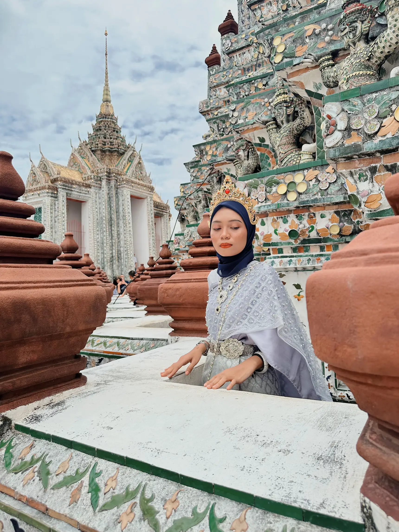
The actual distance between the woman in hijab located at (x=250, y=316) and the white lace shawl located at (x=267, y=316) is close to 7 cm.
Measured from the camera, the white lace shawl is 178 cm away.
